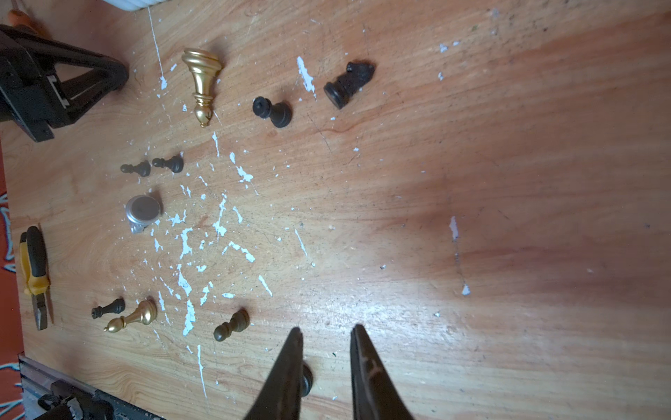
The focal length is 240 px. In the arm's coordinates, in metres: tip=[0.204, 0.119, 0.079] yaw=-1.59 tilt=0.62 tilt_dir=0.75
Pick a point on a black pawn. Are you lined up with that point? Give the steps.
Black pawn: pixel (278, 111)
Going straight down, the gripper lands at: (375, 283)
Error right in the picture ≈ -0.069 m
Error up in the picture ≈ 0.111 m
Picture right, in the arm's axes = (cos(yaw), sin(yaw)) = (cos(-1.59), sin(-1.59)) = (-0.019, -1.000)
Picture up, in the arm's axes = (-sin(yaw), cos(yaw)) = (1.000, -0.019)
Move = error right × picture right + error up × picture up = -0.069 × (-0.019, -1.000) + 0.111 × (1.000, -0.019) = (0.112, 0.067) m
New position = tip + move = (0.204, 0.119) + (0.112, 0.067) = (0.316, 0.186) m
Length of the move = √(0.112² + 0.067²) = 0.131 m
Lined up (within 0.02 m)? 0.131 ≥ 0.02, so no
